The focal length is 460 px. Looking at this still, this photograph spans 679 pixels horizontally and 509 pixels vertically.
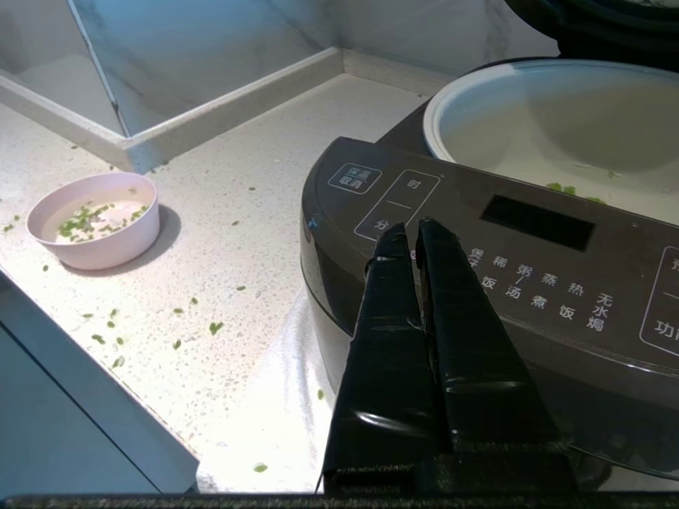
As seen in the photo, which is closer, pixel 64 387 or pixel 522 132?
pixel 522 132

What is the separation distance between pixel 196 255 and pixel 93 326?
0.099m

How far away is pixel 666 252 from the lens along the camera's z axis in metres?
0.151

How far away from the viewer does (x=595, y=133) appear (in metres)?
0.361

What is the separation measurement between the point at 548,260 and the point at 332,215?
84 millimetres

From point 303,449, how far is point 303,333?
0.293 feet

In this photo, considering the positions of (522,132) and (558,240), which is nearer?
(558,240)

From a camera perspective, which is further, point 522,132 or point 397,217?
point 522,132

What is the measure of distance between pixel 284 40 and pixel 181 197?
12.49 inches

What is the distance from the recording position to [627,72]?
33.2 centimetres

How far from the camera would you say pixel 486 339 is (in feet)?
0.275

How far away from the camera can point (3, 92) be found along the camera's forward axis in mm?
681

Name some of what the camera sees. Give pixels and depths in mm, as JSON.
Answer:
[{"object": "bowl", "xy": [100, 247], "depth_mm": 408}]

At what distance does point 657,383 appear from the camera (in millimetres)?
118

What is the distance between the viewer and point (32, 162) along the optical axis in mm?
562

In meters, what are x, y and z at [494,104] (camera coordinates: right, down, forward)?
(0.118, -0.114, 0.336)

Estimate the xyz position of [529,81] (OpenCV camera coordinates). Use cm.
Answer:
(14.7, -13.4, 33.8)

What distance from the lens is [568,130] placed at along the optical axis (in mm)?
364
